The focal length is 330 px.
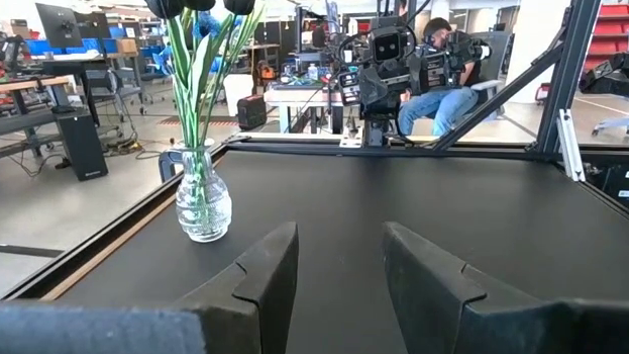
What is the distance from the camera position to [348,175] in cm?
64.2

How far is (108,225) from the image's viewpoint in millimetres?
472

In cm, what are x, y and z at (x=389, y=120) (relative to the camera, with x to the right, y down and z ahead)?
(16.7, -12.5, 73.6)

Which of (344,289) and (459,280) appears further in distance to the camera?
(344,289)

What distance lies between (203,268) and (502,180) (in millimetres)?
530

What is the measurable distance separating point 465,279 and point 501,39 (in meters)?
3.54

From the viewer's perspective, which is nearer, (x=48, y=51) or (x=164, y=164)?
(x=164, y=164)

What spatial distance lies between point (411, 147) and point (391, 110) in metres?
0.09

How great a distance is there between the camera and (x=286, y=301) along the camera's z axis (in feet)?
0.27

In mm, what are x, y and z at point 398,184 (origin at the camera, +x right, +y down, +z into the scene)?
(152, 14, 593)

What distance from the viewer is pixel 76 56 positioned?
3.81 m

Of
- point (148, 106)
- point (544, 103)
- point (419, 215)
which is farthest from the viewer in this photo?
point (148, 106)

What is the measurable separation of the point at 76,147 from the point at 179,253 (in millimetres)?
3217

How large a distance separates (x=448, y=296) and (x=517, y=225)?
470 mm

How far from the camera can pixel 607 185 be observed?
2.210 ft

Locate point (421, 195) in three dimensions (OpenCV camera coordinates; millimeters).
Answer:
(180, 32, 550)

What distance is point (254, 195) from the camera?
57.4cm

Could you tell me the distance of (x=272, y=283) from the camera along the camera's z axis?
0.07 meters

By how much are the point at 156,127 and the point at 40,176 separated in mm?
1652

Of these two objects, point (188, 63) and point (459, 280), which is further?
point (188, 63)

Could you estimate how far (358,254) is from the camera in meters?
0.41

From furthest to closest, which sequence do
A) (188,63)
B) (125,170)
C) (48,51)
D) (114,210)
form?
(48,51), (125,170), (114,210), (188,63)

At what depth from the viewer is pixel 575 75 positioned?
0.63 m
